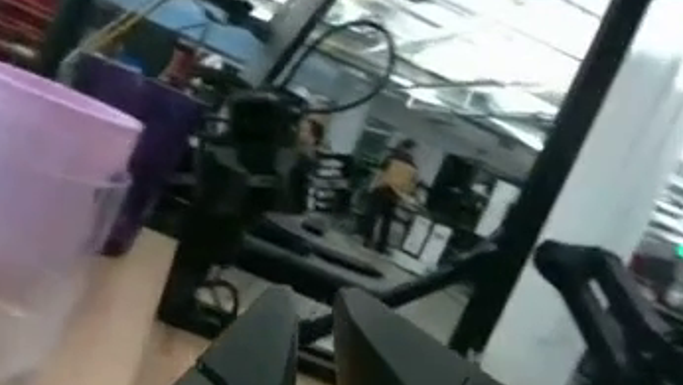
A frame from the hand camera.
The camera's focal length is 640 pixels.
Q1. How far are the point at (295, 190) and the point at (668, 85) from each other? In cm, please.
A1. 387.2 cm.

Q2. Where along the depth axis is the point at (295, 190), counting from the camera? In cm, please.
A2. 55.7 cm.

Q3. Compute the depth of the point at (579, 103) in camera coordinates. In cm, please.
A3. 74.4 cm.

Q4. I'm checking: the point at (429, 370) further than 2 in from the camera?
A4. Yes.

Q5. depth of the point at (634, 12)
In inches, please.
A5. 28.6 in.

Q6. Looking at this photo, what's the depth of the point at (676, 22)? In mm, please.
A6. 4133 mm.

